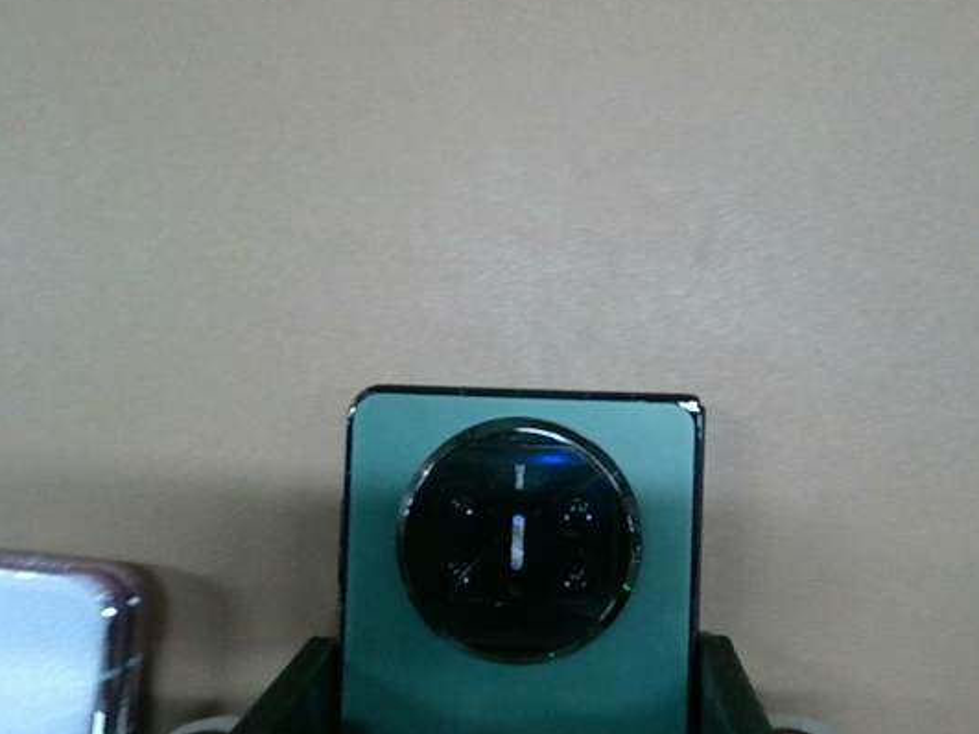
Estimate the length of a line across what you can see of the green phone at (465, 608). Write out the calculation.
True size ≈ 6.8 cm
Edges: (341, 605), (695, 616)
Size in the image = √((695 − 341)² + (616 − 605)²) = 354 px
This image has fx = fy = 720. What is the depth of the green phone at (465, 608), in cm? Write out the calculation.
Depth = focal length × true size / size in the image = 720 × 6.8 / 354 = 13.8 cm
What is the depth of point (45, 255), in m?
0.148
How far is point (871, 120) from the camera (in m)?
0.158
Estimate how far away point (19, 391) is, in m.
0.147
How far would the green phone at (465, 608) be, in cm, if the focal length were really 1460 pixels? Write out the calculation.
Depth = focal length × true size / size in the image = 1460 × 6.8 / 354 = 28.0 cm
